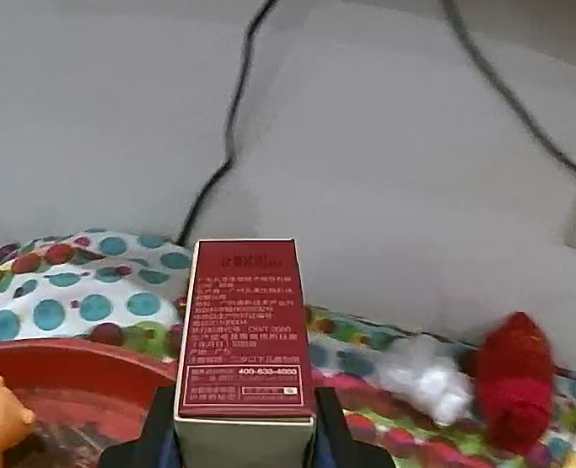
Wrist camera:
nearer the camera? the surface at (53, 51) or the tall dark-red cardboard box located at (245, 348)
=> tall dark-red cardboard box located at (245, 348)
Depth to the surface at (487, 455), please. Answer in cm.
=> 32.2
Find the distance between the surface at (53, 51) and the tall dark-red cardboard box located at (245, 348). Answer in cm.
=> 38.1
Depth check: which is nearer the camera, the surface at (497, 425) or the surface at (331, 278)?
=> surface at (497, 425)
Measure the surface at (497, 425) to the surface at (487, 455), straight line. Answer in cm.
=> 2.6
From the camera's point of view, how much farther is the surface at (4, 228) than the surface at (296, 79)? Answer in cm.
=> 17.4
